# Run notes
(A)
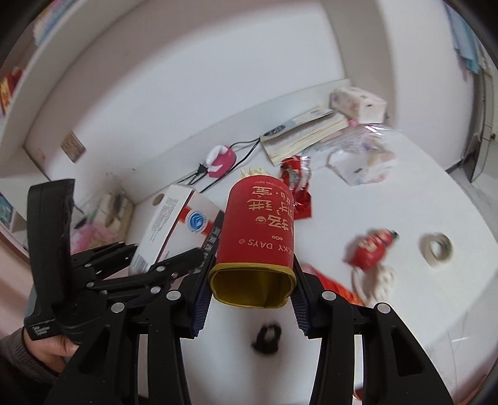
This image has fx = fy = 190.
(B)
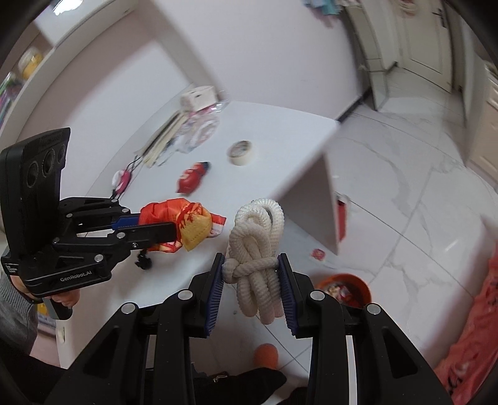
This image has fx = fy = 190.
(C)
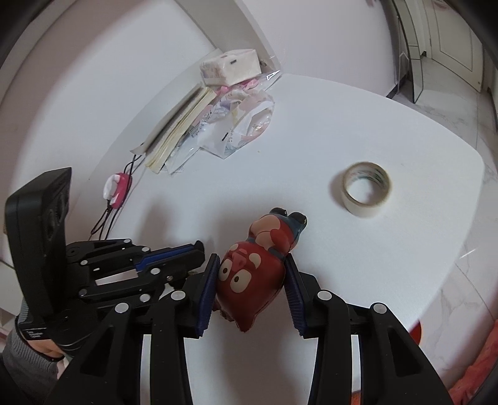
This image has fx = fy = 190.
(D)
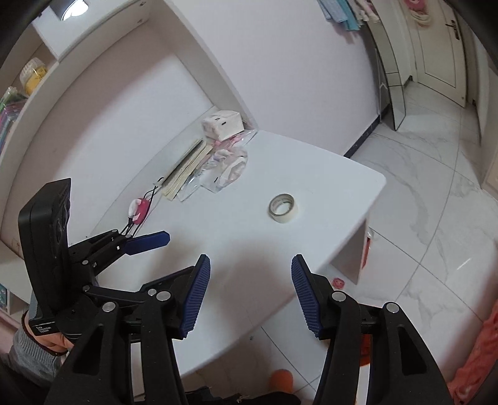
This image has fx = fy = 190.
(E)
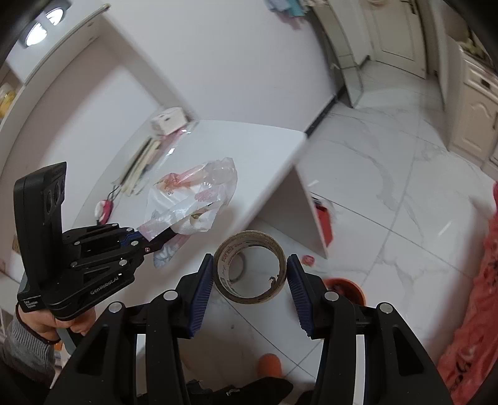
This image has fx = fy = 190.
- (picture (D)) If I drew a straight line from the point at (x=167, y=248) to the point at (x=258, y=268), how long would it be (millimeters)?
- 249mm.
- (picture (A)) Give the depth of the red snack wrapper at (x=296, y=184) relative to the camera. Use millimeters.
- 304mm.
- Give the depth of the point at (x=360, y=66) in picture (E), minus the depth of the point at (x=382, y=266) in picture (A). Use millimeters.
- 1342mm.
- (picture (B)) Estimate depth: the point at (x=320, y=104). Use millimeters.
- 1051mm.
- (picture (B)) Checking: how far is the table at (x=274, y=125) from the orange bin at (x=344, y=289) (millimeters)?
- 704mm.
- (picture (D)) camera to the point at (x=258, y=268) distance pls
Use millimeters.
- 287mm.
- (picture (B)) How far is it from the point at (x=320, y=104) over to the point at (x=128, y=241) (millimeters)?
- 1293mm.
